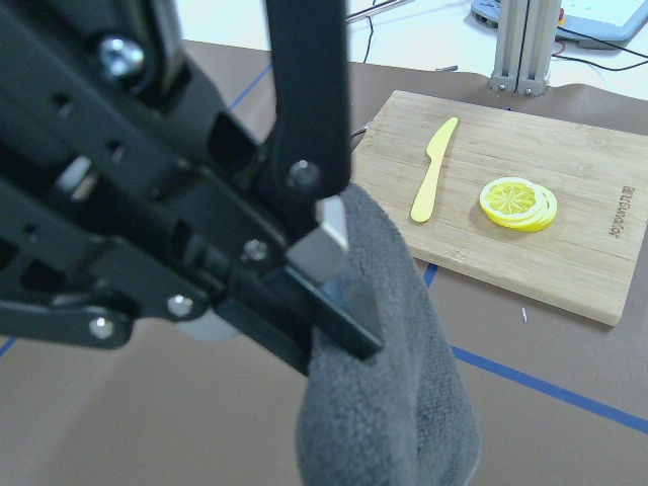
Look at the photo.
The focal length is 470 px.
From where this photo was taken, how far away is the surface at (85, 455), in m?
0.432 meters
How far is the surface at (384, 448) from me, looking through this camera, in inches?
4.2 inches
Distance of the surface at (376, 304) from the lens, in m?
0.125 meters
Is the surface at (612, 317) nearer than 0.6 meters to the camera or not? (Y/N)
Y
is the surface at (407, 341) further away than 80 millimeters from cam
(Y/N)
Y
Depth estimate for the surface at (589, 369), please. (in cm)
39.2 centimeters
